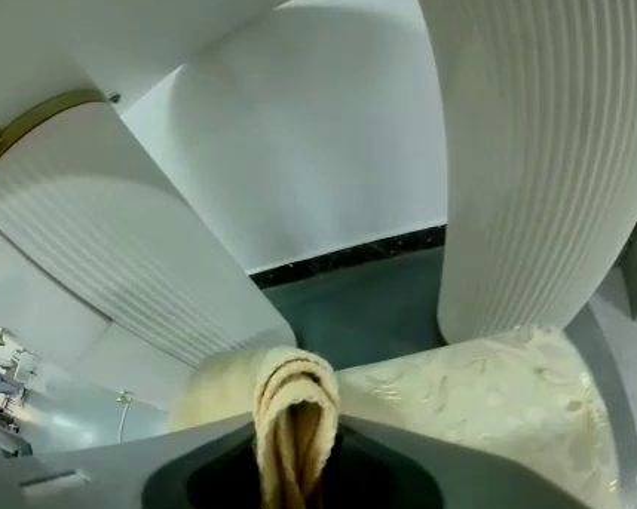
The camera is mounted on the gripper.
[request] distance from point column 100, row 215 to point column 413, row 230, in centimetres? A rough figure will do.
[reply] 76 centimetres.
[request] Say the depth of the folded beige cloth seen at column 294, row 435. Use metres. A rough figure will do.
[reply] 0.07 metres.
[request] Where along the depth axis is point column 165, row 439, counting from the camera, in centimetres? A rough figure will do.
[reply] 5 centimetres.
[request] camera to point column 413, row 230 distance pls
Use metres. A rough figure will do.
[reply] 0.72 metres.
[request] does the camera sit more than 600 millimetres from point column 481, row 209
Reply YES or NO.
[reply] NO.
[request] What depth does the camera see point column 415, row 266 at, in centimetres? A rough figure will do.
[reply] 71 centimetres.
